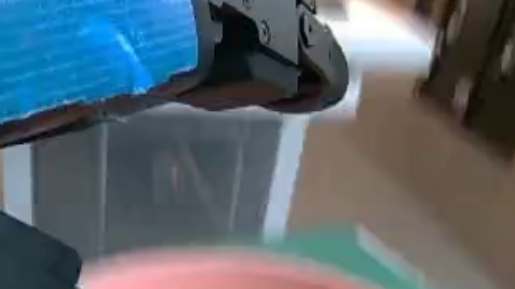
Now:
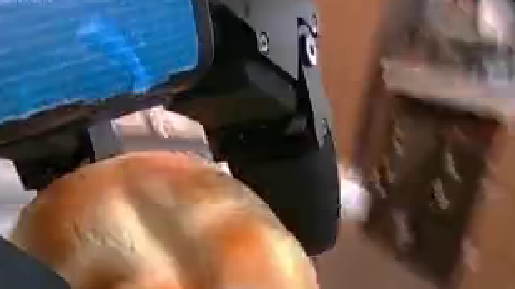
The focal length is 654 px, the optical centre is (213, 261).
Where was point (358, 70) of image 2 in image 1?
out of view
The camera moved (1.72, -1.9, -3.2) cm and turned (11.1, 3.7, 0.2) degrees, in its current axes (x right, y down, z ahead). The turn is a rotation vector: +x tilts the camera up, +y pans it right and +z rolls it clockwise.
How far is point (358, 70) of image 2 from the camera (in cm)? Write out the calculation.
In image 1: out of view, so can't triangulate
Depth by eye ≈ 338.7 cm
